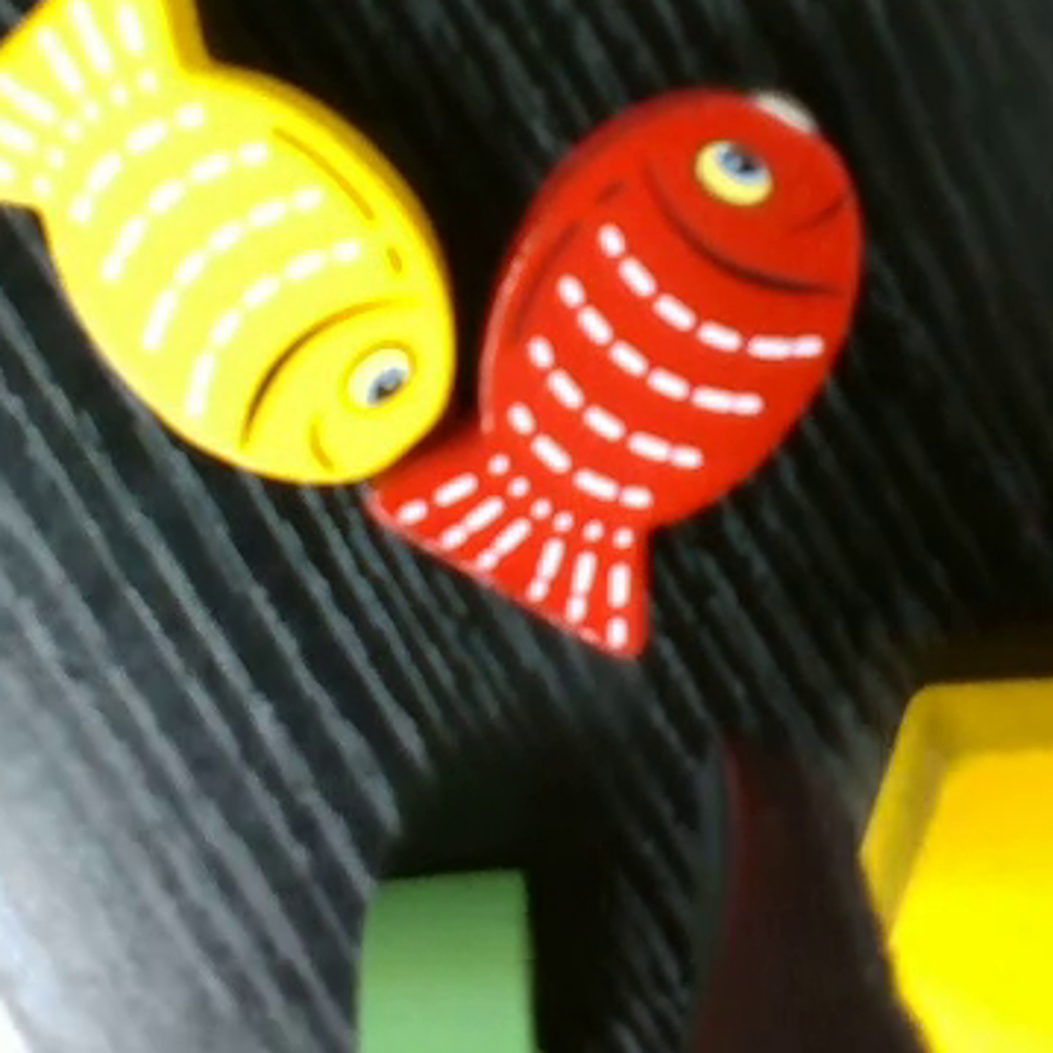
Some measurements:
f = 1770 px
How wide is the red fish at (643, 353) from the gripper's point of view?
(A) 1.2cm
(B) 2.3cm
(B) 2.3cm

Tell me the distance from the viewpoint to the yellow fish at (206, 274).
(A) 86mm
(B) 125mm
(B) 125mm

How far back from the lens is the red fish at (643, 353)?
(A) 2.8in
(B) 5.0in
(B) 5.0in

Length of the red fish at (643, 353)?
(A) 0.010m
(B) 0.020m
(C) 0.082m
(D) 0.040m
(D) 0.040m

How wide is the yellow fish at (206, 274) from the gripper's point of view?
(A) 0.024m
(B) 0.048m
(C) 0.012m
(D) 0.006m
(A) 0.024m

